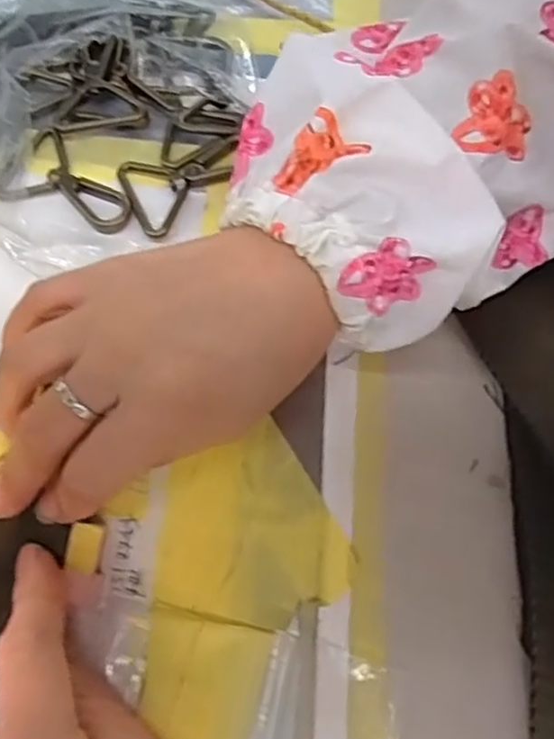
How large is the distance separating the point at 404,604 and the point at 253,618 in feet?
0.160

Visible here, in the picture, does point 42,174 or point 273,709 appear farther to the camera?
point 42,174

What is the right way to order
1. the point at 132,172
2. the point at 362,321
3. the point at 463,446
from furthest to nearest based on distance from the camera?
the point at 132,172 → the point at 463,446 → the point at 362,321

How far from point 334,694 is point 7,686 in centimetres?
9.9

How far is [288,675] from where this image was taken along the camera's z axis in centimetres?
23.2

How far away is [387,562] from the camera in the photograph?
246mm

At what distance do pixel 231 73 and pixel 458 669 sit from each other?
25.5 centimetres

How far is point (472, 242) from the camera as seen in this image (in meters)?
0.215

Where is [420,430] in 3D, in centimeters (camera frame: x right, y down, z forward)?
(4.9, 1.9, 26.1)

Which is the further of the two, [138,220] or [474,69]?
[138,220]

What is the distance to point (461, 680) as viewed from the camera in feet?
0.778

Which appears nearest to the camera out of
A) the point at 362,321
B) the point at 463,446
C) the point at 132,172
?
the point at 362,321

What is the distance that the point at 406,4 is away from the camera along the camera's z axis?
1.106 feet

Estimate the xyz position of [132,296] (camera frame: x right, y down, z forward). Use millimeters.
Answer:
(-47, -25, 210)

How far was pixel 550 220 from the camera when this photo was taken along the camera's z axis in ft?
0.811

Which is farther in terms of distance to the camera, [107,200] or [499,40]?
[107,200]

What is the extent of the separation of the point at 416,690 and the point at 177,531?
0.086 meters

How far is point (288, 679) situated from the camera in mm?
231

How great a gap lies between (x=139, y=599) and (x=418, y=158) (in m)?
0.171

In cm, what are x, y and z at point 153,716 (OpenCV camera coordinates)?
(-4.0, 10.2, 22.4)

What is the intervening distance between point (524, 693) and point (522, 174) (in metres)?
0.163

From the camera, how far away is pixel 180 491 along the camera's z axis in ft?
0.812

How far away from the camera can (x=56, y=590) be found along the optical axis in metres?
0.213
